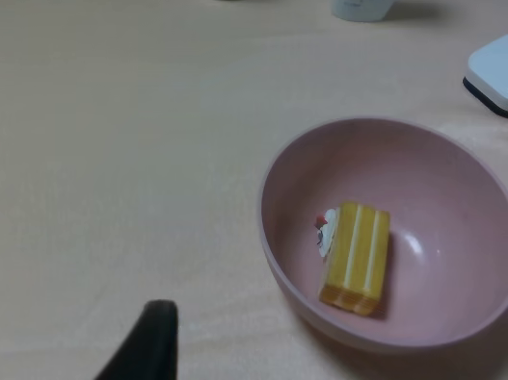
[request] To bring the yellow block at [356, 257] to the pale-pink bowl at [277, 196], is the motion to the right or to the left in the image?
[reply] left
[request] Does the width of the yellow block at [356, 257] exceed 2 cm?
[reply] Yes
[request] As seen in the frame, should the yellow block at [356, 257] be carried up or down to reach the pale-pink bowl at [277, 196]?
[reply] up
